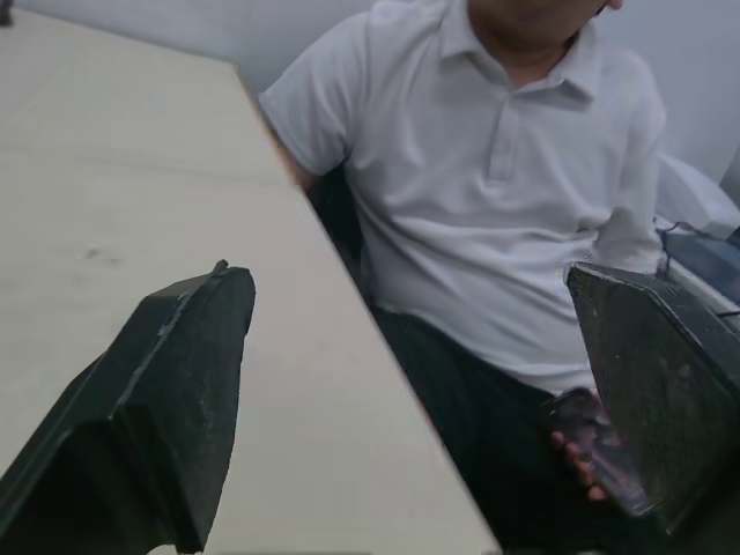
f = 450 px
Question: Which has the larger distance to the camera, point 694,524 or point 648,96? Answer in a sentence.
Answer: Comparing point 648,96 and point 694,524, the more distant object is point 648,96.

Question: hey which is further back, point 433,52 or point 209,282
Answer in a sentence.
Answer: Ranking point 433,52 and point 209,282 by depth, the farther comes out as point 433,52.

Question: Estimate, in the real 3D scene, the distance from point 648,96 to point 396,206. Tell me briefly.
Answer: The distance separating point 648,96 and point 396,206 is roughly 0.346 m.

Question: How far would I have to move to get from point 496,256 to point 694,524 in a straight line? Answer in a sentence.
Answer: In the real scene, point 496,256 and point 694,524 are separated by 0.553 m, point to point.

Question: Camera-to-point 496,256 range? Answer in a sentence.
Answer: From where the picture was taken, point 496,256 is about 0.599 m away.

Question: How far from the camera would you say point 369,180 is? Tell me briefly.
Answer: The camera is separated from point 369,180 by 0.618 m.

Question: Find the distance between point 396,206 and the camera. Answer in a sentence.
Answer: The distance from the camera to point 396,206 comes out to 0.612 m.

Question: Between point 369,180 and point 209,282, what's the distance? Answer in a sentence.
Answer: A straight line from point 369,180 to point 209,282 would be 0.551 m long.

